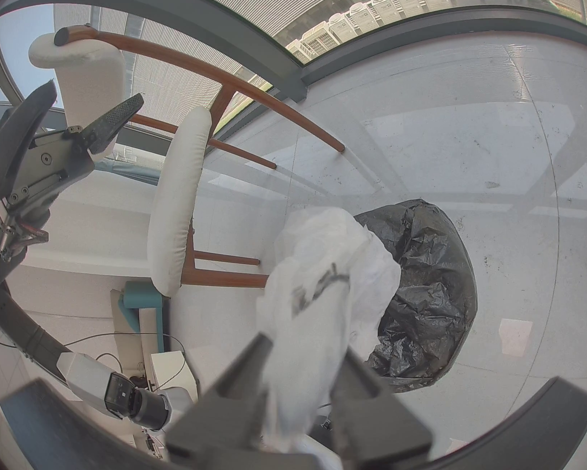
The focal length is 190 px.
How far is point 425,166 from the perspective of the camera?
36.6 centimetres

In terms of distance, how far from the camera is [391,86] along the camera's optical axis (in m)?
0.44

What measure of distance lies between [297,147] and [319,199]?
26.4 centimetres

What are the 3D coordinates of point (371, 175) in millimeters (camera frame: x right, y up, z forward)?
(209, 162, 464)

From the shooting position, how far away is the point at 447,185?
1.076 feet

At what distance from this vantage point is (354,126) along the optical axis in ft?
1.70

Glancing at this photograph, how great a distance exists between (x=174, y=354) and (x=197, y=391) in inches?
16.73

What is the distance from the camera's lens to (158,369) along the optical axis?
3.880 ft

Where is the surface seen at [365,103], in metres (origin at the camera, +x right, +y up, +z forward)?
(0.230, 0.426, 0.500)

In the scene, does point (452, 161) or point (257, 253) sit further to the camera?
point (257, 253)

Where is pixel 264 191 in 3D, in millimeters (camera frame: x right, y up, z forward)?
(-131, 194, 814)

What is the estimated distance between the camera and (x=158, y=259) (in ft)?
0.81

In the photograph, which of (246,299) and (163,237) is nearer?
(163,237)

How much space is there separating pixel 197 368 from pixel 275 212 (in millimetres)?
1546

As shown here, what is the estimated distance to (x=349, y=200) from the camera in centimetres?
50.0

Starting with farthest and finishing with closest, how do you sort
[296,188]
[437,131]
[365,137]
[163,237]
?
[296,188], [365,137], [437,131], [163,237]

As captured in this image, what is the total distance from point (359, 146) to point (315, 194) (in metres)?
0.20

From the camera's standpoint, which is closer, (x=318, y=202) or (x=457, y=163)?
(x=457, y=163)

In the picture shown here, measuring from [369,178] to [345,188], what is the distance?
76 mm

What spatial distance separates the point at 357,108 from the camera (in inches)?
20.50

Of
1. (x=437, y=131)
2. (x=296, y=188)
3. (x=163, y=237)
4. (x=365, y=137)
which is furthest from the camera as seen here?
(x=296, y=188)

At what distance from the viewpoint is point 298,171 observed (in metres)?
0.67

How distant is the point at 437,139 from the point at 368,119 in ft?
0.73
